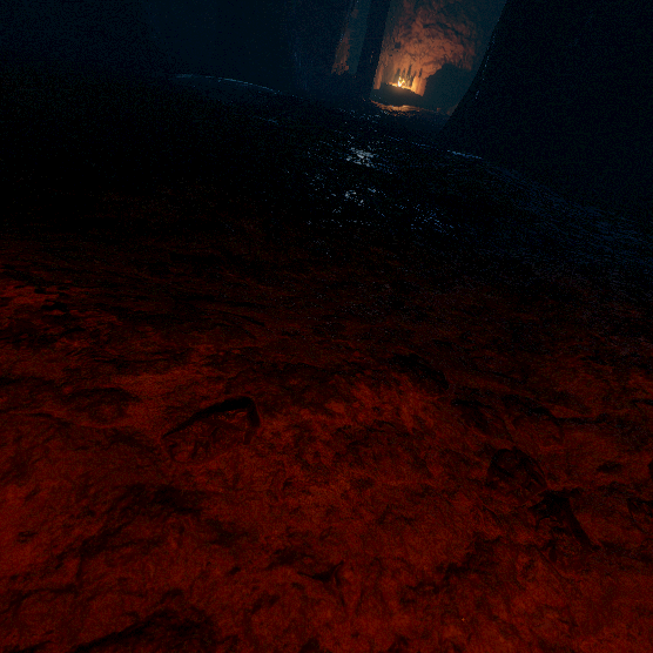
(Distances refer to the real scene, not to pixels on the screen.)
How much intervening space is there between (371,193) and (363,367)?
2.27m

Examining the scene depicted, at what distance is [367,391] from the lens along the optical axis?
116 centimetres

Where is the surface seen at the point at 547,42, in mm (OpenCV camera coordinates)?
(3322, -4251, 5257)

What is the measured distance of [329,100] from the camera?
9.80 m

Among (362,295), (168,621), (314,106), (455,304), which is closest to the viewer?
(168,621)

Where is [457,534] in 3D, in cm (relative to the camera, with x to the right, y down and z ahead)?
(32, 50, 92)

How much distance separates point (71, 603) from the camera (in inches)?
26.4

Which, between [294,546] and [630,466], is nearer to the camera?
[294,546]

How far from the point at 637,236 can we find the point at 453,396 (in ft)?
14.6

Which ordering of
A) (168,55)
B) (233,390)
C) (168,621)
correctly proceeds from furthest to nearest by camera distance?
(168,55)
(233,390)
(168,621)

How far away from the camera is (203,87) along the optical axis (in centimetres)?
592

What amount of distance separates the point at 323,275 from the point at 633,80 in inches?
244

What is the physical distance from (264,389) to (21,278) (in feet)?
2.77

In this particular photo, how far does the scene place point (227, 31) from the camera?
802cm

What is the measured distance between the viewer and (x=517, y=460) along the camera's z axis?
117 centimetres

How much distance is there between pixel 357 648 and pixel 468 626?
0.78 ft

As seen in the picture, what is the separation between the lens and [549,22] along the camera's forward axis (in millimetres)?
5106

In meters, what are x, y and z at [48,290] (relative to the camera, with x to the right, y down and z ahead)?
(-0.85, -0.11, 1.19)

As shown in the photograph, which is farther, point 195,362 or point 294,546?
point 195,362

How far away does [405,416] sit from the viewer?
3.75ft

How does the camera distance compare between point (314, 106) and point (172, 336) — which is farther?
point (314, 106)

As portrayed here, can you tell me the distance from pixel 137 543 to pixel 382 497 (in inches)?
20.8

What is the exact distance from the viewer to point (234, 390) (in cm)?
103
